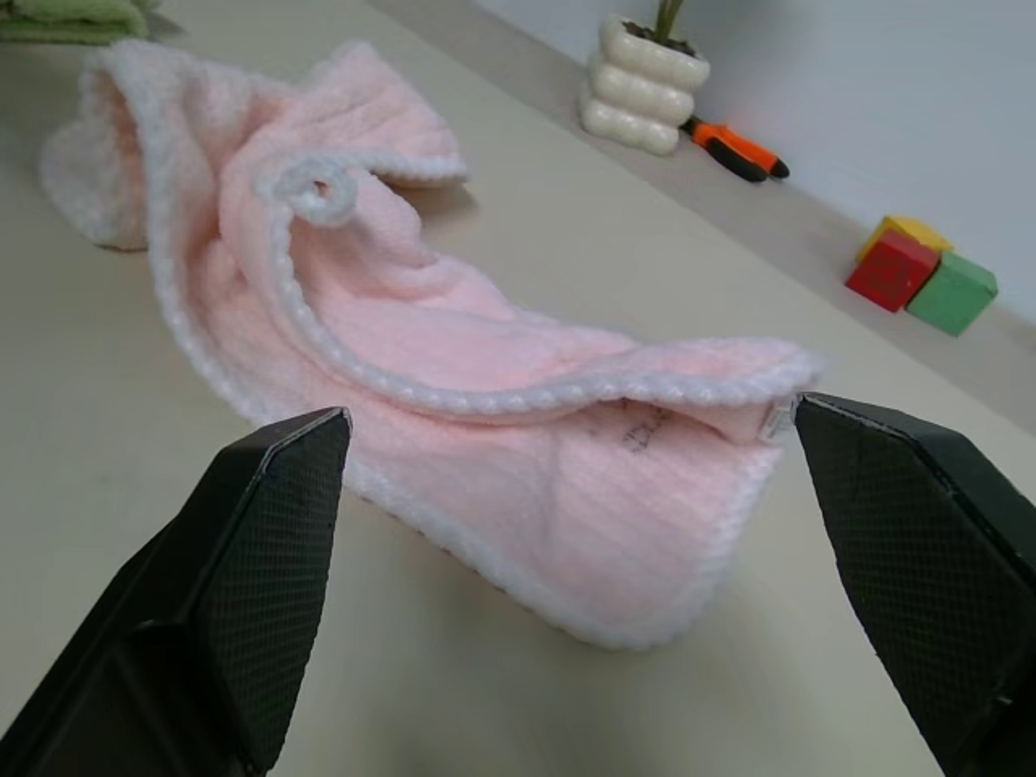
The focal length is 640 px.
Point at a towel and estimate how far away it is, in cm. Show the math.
Location: (588, 465)
Edge pixels: (84, 75), (738, 532)
Span in the image = sqrt((738 - 84)^2 + (532 - 75)^2) = 798 px
Actual span ≈ 26.8 cm
Distance from the camera = focal length * actual span / span in the image = 640 * 26.8 / 798 = 21.5 cm
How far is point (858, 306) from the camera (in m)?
0.42
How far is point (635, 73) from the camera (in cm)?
50.1
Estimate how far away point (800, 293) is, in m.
0.41
